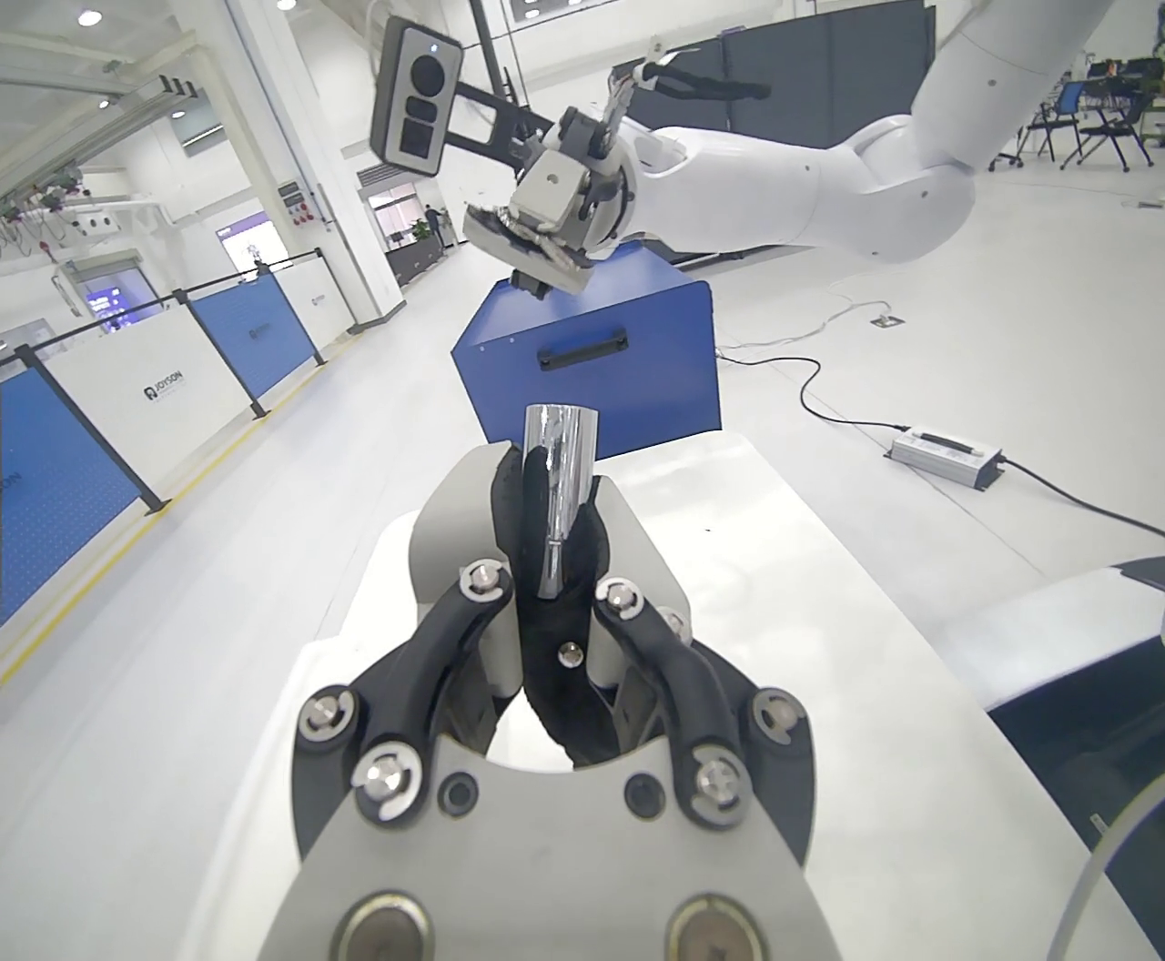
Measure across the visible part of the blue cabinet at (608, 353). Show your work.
Actual span: about 39.9 cm
Edge pixels: (467, 392), (712, 326)
Apparent span = sqrt((712 - 467)^2 + (392 - 326)^2) = 254 px
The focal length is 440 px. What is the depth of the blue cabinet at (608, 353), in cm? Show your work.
Distance from the camera = focal length * actual span / apparent span = 440 * 39.9 / 254 = 69.1 cm
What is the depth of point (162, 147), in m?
4.50
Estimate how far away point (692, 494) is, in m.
0.58
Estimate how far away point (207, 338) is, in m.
3.47
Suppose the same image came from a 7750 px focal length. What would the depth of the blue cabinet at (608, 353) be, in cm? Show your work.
Distance from the camera = focal length * actual span / apparent span = 7750 * 39.9 / 254 = 1217.4 cm
